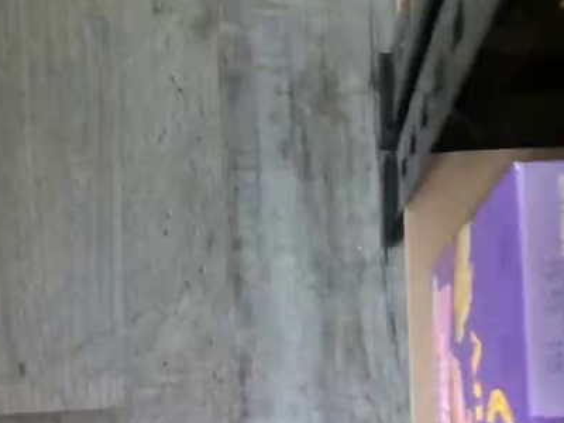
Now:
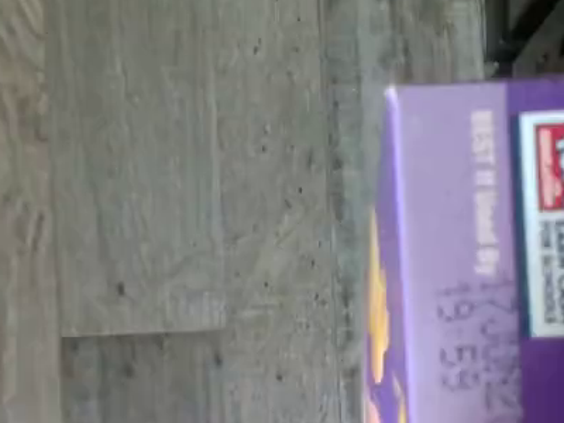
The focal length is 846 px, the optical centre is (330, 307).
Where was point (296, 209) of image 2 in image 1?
[196, 289]
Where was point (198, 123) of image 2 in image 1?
[102, 208]
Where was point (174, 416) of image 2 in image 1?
out of view
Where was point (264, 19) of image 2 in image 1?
[168, 110]
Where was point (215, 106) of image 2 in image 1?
[119, 192]
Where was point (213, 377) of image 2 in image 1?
out of view
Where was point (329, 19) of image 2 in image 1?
[230, 110]
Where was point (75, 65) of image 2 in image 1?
out of view
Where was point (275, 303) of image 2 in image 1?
[173, 381]
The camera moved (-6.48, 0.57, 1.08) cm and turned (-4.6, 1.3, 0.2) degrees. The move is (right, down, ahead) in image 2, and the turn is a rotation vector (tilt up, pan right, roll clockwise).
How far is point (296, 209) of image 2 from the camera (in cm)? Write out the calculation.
Match in image 1: (196, 289)
Lens distortion: small
Without the rotation = (196, 289) rotated by (4.6, -1.3, -0.2) degrees = (175, 221)
Disparity in x = 175 - 296 = -121 px
Pixels from centre = 175 - 330 = -155 px
Depth = (focal length · move right - pixels from centre · move ahead) / disparity = (846 · (-6.48) - (-155) · 1.08) / (-121) = (-5482.08 - (-167.4)) / (-121) = -5314.68 / (-121) = 43.9 cm
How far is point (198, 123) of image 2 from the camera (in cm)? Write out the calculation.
Match in image 1: (102, 208)
Lens distortion: small
Without the rotation = (102, 208) rotated by (4.6, -1.3, -0.2) degrees = (78, 138)
Disparity in x = 78 - 198 = -120 px
Pixels from centre = 78 - 330 = -252 px
Depth = (focal length · move right - pixels from centre · move ahead) / disparity = (846 · (-6.48) - (-252) · 1.08) / (-120) = (-5482.08 - (-272.16)) / (-120) = -5209.92 / (-120) = 43.4 cm
